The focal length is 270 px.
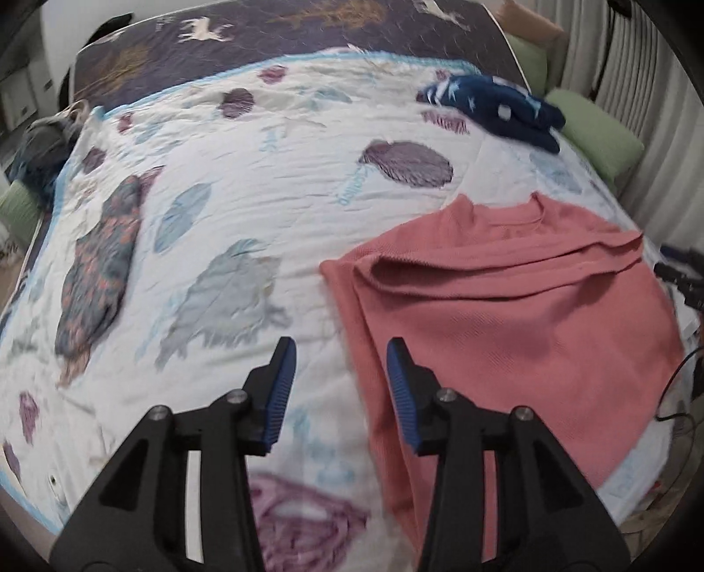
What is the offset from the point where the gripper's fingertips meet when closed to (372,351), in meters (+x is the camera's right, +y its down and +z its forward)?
(0.019, 0.008, 0.023)

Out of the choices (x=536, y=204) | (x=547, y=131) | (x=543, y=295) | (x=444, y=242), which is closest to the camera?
(x=543, y=295)

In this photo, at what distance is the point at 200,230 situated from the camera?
0.840 ft

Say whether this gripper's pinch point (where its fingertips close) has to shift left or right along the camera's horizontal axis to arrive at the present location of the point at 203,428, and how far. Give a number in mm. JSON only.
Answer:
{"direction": "left", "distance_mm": 38}

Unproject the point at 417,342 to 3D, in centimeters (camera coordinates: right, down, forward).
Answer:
(4.4, 3.7, 14.8)

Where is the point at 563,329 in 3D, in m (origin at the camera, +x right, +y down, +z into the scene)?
(0.157, 0.037, 0.139)

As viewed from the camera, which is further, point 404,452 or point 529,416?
point 404,452

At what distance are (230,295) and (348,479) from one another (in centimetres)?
15.3

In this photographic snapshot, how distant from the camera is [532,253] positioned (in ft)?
0.56

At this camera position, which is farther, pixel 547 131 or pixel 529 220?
pixel 547 131

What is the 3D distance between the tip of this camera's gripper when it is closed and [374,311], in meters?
0.04

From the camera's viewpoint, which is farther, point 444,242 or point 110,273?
point 110,273

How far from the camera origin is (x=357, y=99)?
1.955 ft

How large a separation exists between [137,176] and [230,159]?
23.7cm

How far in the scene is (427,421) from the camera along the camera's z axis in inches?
2.77

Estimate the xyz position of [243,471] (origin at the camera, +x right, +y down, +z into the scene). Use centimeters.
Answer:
(-2.5, 4.9, 5.2)

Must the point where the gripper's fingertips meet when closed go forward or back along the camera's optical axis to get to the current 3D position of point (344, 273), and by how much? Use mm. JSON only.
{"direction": "forward", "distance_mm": 52}

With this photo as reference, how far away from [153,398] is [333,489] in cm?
15.2

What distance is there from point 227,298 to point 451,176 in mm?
261

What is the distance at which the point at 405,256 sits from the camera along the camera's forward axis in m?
0.17

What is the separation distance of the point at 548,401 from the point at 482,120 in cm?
43.8

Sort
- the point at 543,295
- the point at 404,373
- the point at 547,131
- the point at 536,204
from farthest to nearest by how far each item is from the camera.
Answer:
the point at 547,131 > the point at 536,204 > the point at 543,295 > the point at 404,373

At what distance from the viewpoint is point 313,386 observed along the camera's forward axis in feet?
0.49

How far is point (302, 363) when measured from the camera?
0.522ft

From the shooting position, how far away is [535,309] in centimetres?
14.4

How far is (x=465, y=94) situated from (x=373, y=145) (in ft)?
0.85

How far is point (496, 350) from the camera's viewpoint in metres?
0.14
